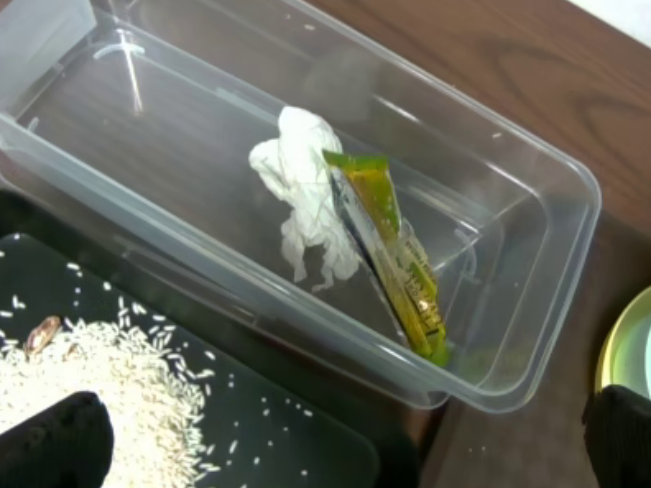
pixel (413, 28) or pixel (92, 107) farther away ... pixel (413, 28)
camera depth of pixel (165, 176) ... 0.34 meters
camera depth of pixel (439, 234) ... 0.35 meters
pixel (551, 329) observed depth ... 0.23 meters
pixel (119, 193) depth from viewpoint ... 0.23 meters
